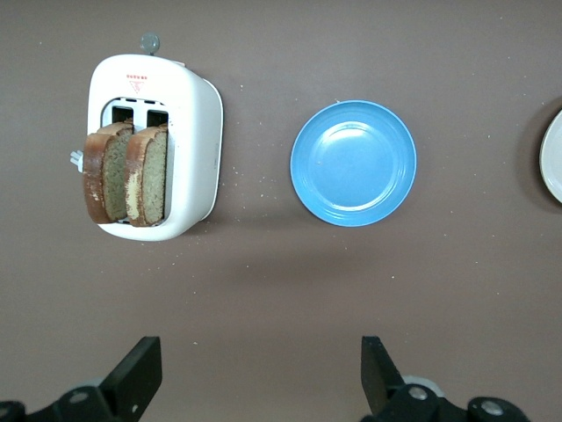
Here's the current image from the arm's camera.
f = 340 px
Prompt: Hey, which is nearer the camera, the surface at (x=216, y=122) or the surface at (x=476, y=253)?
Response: The surface at (x=216, y=122)

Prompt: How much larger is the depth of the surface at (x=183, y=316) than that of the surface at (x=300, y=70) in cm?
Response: 9cm

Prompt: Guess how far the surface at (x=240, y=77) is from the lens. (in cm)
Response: 54cm

